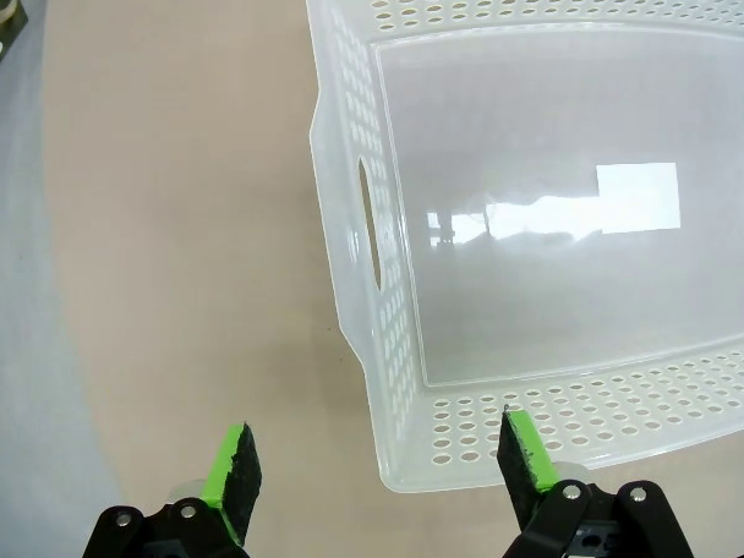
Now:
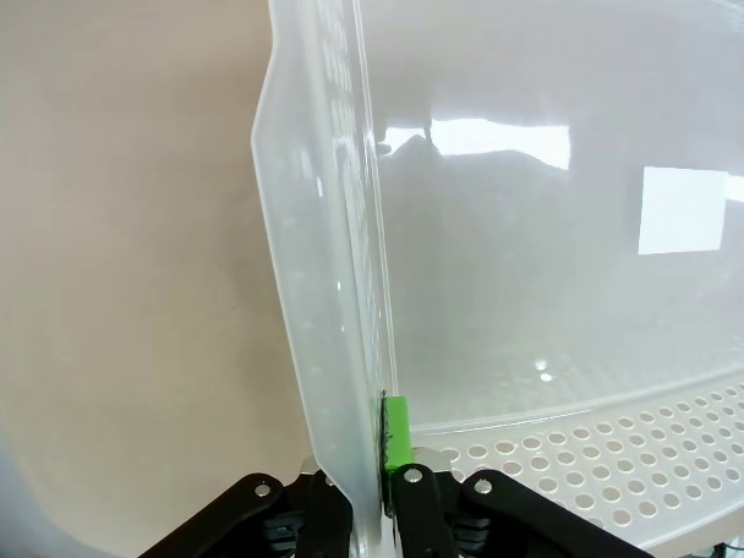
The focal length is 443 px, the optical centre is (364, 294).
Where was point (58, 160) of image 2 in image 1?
[187, 252]
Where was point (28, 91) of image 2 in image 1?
[155, 198]
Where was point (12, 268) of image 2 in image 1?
[144, 340]
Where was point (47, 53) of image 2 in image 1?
[169, 168]
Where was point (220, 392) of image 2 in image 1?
[328, 427]
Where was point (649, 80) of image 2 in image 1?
[625, 138]
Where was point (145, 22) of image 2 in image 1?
[250, 146]
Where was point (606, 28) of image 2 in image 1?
[585, 107]
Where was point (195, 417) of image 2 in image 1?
[306, 452]
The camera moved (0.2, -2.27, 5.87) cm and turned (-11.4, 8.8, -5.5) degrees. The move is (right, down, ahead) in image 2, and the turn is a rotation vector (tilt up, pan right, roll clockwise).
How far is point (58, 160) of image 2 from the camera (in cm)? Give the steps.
In image 1: (187, 252)
Lens distortion: too large to triangulate
Depth ~ 15.9 cm
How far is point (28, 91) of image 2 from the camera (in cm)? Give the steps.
In image 1: (155, 198)
Lens distortion: too large to triangulate
Depth ~ 14.6 cm
